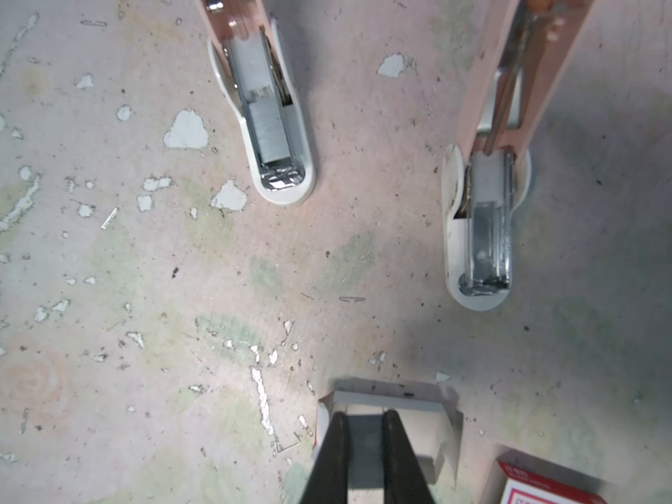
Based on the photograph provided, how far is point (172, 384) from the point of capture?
146 millimetres

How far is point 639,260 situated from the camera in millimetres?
117

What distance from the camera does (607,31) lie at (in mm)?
119

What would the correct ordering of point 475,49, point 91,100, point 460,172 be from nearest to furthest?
point 460,172 < point 475,49 < point 91,100

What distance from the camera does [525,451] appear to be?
0.124 m

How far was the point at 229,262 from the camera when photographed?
142 millimetres

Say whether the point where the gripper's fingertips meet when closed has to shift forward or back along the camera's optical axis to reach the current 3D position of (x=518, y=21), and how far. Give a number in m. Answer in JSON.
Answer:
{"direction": "back", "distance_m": 0.020}

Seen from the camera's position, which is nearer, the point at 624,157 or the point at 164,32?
the point at 624,157

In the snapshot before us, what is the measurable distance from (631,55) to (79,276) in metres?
0.274

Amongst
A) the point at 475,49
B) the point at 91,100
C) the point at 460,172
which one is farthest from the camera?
the point at 91,100

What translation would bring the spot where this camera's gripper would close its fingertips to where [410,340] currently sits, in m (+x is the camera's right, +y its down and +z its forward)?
(0.028, -0.015, 0.039)

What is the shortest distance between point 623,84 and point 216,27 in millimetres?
172

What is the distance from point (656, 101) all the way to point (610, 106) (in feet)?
0.065

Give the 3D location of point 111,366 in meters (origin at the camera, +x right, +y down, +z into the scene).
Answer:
(-0.111, 0.053, 0.150)

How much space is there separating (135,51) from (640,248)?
24.9 cm

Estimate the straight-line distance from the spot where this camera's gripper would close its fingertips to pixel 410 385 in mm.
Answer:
48

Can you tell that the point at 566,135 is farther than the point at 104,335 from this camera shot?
No

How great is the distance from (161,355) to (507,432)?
171 millimetres

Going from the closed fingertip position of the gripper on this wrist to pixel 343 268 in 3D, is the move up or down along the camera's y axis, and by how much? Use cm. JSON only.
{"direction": "up", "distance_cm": 4.6}

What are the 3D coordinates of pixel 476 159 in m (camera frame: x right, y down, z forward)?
(0.055, -0.033, 0.106)

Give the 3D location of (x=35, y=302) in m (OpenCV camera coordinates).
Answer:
(-0.148, 0.024, 0.154)

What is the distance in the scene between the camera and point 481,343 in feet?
0.415

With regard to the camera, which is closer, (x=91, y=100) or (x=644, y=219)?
(x=644, y=219)

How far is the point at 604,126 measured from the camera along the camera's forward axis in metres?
0.119

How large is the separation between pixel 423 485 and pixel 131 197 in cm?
16.3

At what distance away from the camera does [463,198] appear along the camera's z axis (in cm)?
11.1

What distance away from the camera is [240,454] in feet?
0.465
